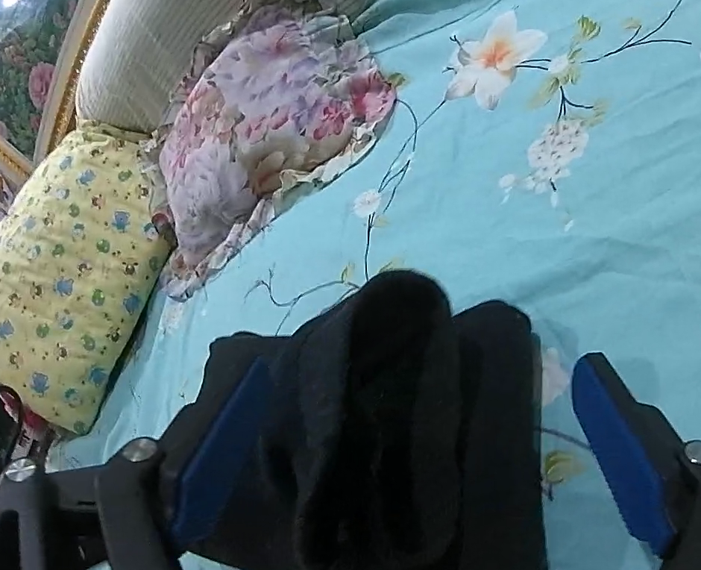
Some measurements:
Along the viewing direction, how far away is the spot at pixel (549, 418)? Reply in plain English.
Close to 6.6 inches.
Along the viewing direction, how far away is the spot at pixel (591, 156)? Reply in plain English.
Close to 8.4 inches.
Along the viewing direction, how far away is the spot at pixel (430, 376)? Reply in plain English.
Close to 6.3 inches.
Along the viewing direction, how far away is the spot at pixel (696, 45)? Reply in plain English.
Close to 6.7 inches.
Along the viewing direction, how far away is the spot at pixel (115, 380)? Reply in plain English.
Close to 27.9 inches.
